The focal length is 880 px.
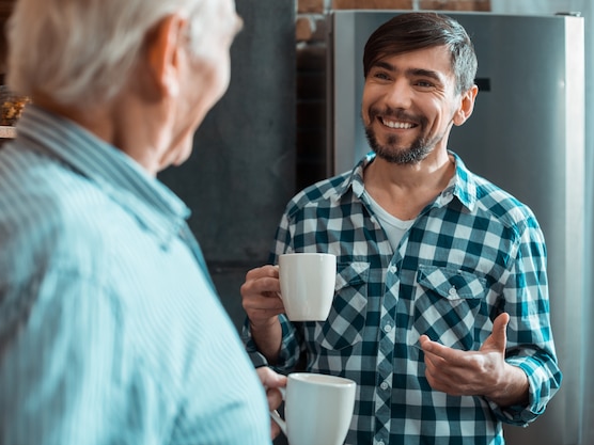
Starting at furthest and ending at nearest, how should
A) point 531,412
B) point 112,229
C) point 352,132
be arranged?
point 352,132
point 531,412
point 112,229

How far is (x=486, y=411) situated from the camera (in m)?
1.44

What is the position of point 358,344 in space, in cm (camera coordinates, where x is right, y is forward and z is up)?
(10, 147, -20)

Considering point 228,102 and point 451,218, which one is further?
point 228,102

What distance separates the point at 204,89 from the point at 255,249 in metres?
1.47

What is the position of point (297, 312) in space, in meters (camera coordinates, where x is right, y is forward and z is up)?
(0.00, 1.26, -0.13)

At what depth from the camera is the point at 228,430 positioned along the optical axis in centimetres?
63

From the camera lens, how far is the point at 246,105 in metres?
2.17

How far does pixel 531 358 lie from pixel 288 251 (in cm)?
46

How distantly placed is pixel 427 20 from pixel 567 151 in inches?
28.8

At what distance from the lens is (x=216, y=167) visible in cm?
216

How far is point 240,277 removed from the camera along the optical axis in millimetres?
2155

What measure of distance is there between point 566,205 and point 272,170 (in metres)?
0.72

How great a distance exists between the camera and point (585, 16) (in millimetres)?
2386

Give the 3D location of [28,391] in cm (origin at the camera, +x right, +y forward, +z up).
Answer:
(-16, 51, -10)

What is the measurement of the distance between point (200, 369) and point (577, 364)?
1692 millimetres

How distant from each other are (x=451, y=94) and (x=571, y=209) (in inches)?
27.5

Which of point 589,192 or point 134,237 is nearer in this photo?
point 134,237

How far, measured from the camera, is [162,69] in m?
0.64

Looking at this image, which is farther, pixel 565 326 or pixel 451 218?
pixel 565 326

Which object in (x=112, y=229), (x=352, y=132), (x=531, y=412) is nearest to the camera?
(x=112, y=229)

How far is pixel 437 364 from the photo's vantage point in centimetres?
123

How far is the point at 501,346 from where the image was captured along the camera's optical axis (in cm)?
125
